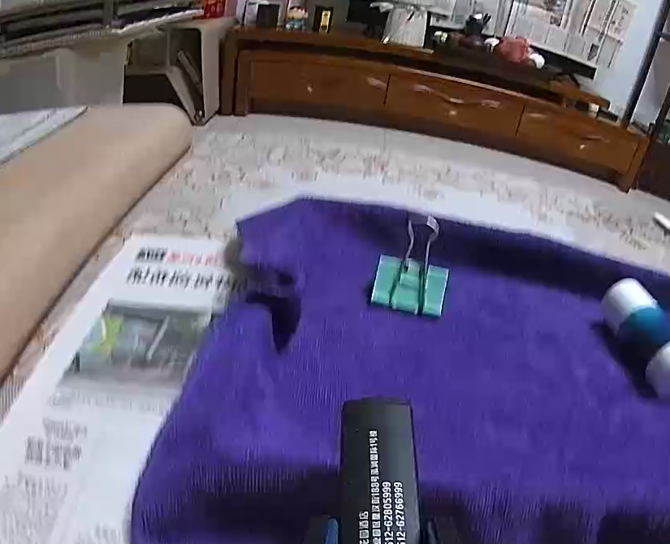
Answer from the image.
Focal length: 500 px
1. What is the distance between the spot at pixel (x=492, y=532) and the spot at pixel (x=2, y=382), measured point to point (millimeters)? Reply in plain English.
They're about 245 mm apart.
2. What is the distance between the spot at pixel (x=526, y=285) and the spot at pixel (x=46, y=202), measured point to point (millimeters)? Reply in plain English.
They're about 329 mm apart.
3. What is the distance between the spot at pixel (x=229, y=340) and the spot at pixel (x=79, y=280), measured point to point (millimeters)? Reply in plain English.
They're about 154 mm apart.
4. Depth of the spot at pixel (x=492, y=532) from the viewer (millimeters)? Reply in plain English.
It's about 148 mm away.
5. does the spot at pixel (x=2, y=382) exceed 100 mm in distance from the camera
yes
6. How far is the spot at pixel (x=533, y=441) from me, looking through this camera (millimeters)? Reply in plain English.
Maybe 212 mm.
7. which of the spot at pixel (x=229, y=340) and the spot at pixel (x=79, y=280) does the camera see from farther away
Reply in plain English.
I'd go with the spot at pixel (x=79, y=280).
